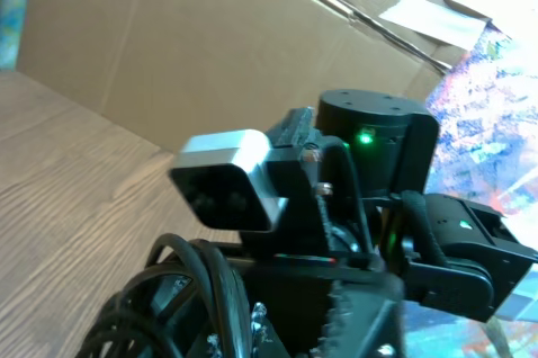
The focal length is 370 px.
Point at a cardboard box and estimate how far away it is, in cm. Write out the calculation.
Pixel: (186, 68)
Edge pixels: (28, 75), (440, 75)
Span in the image = 440 - 28 = 412 px
Actual span ≈ 87.3 cm
Depth = focal length * actual span / span in the image = 370 * 87.3 / 412 = 78.4 cm
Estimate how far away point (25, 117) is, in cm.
69.9
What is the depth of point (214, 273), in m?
0.096
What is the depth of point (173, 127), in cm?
82.7
